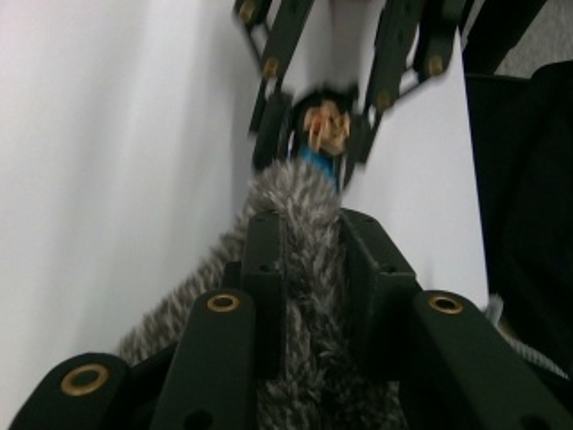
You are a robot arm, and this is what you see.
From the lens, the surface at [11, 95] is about twenty centimetres away.
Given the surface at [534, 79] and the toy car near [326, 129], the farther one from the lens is the surface at [534, 79].
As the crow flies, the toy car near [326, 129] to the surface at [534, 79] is thirty-one centimetres.
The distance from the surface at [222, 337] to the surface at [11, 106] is twenty-one centimetres.
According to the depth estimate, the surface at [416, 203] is twenty-one centimetres from the camera.
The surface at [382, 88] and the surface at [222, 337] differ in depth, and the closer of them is the surface at [222, 337].
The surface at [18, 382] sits seventeen centimetres from the camera.
